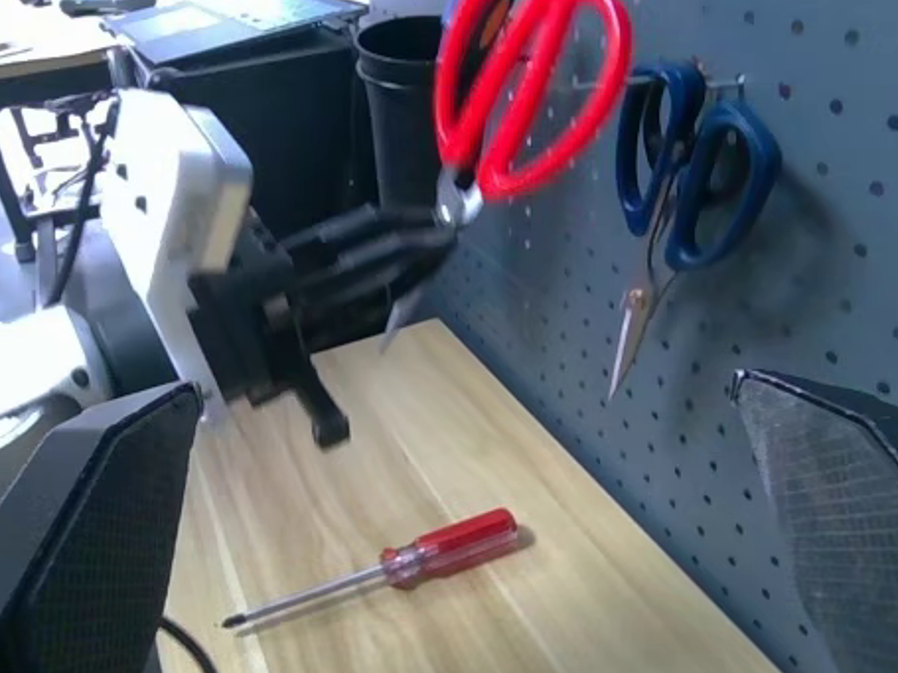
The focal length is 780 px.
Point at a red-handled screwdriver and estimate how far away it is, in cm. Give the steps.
Position in the image: (452, 549)
Opposite edges: (228, 627), (515, 527)
Span in the image = sqrt((515 - 228)^2 + (627 - 527)^2) = 304 px
Physical span ≈ 17.7 cm
Distance = focal length * physical span / span in the image = 780 * 17.7 / 304 = 45.4 cm
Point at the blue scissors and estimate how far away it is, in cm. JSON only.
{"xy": [715, 160], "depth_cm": 32.6}
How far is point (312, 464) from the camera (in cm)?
55.1
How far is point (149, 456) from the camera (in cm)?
8.7
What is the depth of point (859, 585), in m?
0.078
